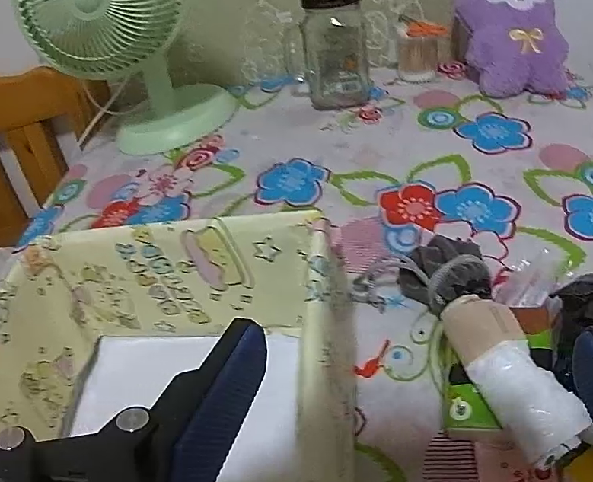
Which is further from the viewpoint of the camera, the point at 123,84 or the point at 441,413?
the point at 123,84

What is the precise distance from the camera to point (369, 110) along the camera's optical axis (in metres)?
0.538

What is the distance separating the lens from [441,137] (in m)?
0.463

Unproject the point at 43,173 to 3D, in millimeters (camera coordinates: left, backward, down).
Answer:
(478, -772, -108)

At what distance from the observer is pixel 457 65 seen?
0.613 m

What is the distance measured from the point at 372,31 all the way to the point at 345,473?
1.981ft

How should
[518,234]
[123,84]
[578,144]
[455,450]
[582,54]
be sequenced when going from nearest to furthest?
[455,450] < [518,234] < [578,144] < [582,54] < [123,84]

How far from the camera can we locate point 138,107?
0.628 metres

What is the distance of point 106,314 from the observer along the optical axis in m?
0.298

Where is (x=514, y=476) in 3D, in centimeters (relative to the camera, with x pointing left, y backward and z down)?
(-9.9, -19.2, 11.9)

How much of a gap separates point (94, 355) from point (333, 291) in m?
0.199

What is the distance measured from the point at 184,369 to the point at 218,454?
0.211 metres

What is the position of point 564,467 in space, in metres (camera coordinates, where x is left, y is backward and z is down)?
(-0.119, -0.178, 0.113)

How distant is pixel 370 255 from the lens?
0.350 metres

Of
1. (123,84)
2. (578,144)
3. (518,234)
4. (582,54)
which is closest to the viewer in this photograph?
(518,234)

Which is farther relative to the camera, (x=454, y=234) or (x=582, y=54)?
(x=582, y=54)

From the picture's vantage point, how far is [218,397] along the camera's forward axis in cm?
9.5

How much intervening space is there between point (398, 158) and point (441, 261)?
18.2 centimetres

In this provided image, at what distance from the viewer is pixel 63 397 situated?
0.865ft

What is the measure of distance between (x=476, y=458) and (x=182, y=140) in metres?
0.476

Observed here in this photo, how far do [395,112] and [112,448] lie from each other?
1.666ft

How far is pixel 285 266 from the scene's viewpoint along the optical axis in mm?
255

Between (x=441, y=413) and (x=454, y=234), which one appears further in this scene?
(x=454, y=234)
